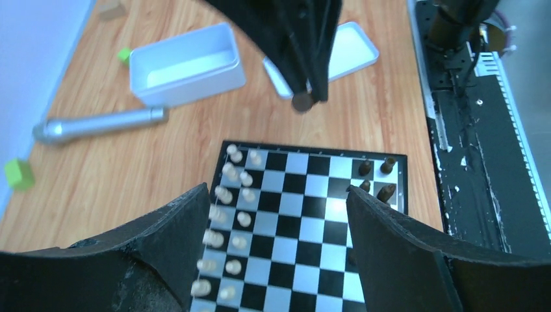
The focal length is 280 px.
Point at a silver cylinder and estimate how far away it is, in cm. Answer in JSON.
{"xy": [97, 123], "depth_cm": 48.7}
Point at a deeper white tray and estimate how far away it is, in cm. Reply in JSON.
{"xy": [185, 65], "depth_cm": 54.9}
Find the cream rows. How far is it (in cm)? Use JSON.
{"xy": [245, 220], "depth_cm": 38.5}
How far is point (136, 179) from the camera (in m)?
0.469
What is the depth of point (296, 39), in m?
0.177
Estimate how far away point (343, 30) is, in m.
0.532
